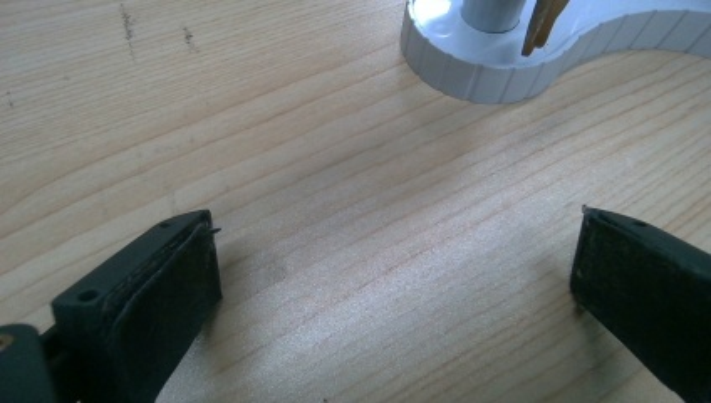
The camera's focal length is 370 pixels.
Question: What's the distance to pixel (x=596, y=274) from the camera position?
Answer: About 0.076 m.

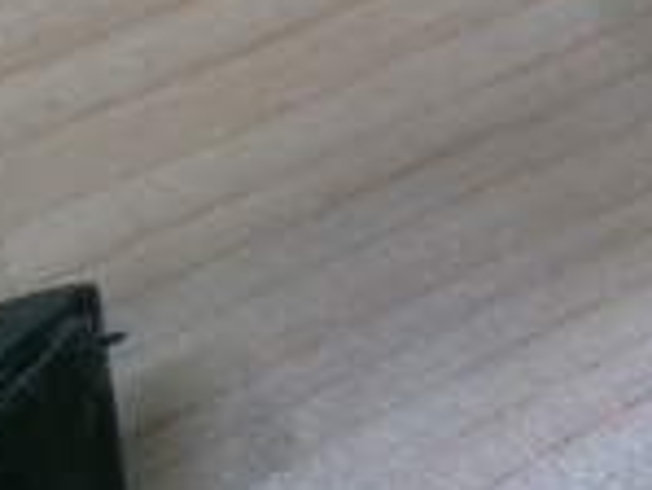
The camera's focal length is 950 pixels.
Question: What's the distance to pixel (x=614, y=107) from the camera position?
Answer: About 0.113 m.

